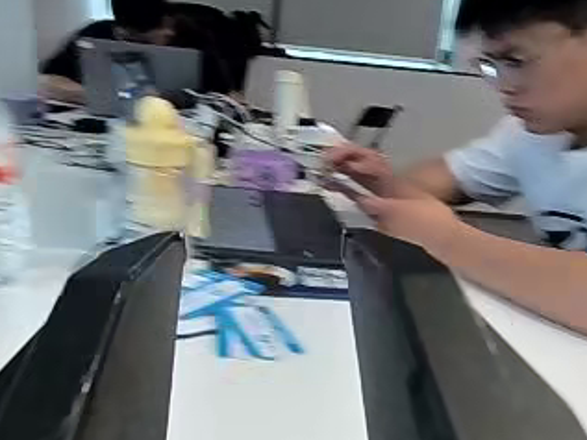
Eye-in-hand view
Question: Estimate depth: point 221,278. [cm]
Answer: 58.4 cm

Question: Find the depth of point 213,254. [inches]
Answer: 24.4 in

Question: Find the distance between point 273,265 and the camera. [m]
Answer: 0.624 m

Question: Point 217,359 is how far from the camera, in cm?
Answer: 44.8 cm

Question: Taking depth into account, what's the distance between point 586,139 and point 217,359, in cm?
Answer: 59.6 cm

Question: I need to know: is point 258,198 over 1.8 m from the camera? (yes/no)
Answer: no

